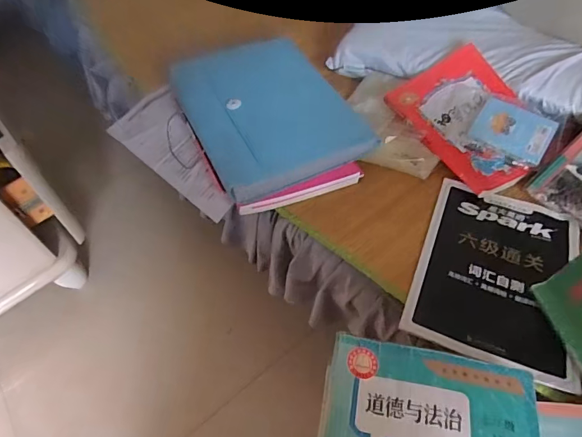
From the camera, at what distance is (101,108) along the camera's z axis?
97.1cm

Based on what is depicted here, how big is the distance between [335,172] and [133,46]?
1.796 feet

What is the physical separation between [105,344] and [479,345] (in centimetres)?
90.0

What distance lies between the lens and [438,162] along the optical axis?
2.033 feet

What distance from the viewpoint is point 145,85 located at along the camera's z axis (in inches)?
33.72

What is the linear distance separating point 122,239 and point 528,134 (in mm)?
962

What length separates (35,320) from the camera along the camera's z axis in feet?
3.34

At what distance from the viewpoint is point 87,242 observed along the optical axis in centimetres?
112.1

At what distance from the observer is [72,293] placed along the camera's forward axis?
106.0 cm

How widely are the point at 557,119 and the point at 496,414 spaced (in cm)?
47.8

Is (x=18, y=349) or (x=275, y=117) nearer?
(x=275, y=117)

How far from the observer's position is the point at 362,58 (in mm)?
747

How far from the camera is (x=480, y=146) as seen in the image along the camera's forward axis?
2.056 feet

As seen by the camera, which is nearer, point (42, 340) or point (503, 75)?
point (503, 75)

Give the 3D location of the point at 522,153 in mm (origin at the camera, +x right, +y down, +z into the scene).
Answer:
(341, -96, 614)

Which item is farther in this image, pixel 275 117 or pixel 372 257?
pixel 275 117

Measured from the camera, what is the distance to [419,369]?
0.40 meters

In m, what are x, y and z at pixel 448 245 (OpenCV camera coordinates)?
(0.204, 0.034, 0.539)

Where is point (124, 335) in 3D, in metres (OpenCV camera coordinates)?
(-0.416, 0.293, 1.047)

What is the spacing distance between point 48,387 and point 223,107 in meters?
0.78

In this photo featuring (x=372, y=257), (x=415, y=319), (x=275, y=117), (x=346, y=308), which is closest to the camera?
(x=415, y=319)

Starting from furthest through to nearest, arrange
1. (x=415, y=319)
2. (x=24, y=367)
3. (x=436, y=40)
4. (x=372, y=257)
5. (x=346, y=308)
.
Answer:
(x=24, y=367) → (x=436, y=40) → (x=346, y=308) → (x=372, y=257) → (x=415, y=319)

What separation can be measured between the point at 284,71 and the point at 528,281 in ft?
1.59
